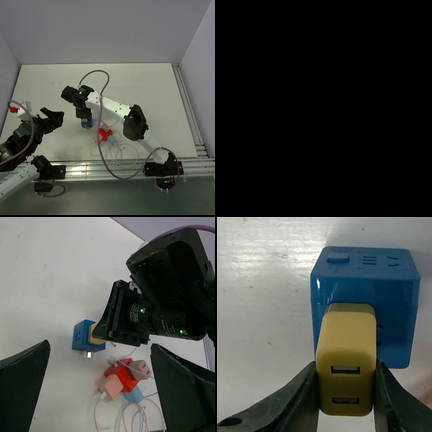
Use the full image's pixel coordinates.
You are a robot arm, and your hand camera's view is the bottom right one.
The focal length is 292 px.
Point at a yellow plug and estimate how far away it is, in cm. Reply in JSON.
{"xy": [346, 358], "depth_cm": 12.5}
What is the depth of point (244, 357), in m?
0.251
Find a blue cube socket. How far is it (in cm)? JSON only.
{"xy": [366, 297], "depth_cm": 15.5}
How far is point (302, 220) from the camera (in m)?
0.191
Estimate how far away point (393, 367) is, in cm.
18.1
